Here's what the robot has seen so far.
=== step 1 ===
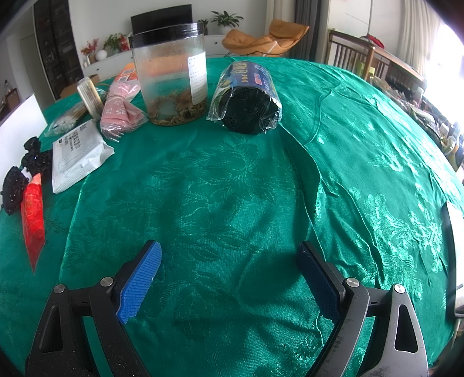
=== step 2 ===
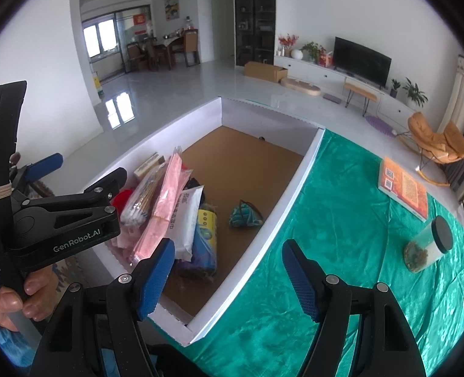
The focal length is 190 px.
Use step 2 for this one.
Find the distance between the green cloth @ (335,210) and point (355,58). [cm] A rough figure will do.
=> 271 cm
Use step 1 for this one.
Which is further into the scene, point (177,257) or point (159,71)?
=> Point (159,71)
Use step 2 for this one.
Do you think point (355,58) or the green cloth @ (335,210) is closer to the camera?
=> The green cloth @ (335,210)
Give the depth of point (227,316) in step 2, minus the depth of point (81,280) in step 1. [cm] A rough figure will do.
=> 14 cm
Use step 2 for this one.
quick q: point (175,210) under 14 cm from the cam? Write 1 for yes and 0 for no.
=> 0
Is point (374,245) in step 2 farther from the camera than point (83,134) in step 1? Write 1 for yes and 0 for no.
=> 1
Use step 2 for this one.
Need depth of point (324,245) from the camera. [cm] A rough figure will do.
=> 31 cm
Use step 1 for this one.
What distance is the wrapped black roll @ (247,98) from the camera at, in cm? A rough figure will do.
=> 16 cm
